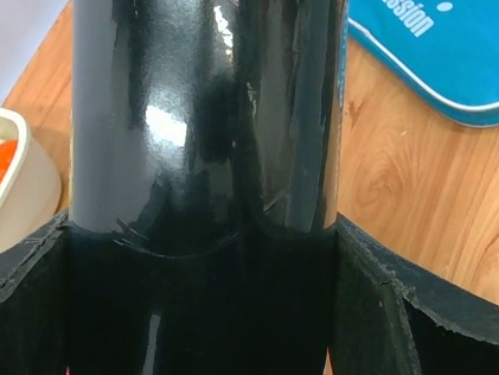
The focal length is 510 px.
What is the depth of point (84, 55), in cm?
10.8
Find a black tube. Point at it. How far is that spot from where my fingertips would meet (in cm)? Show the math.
Where the fingertips would meet: pixel (202, 221), depth ~ 14.9 cm
Black tube: pixel (210, 0), depth ~ 9.5 cm
Ahead = object depth - fingertip depth = 9.5 - 14.9 = -5.4 cm
Right of the fingertips ~ 0.2 cm
Down from the fingertips ~ -4.7 cm
Straight-line distance = sqrt(ahead**2 + right**2 + down**2) = sqrt((-5.4)**2 + 0.2**2 + (-4.7)**2) = 7.2 cm
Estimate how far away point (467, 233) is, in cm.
30.2
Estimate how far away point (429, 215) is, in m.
0.320
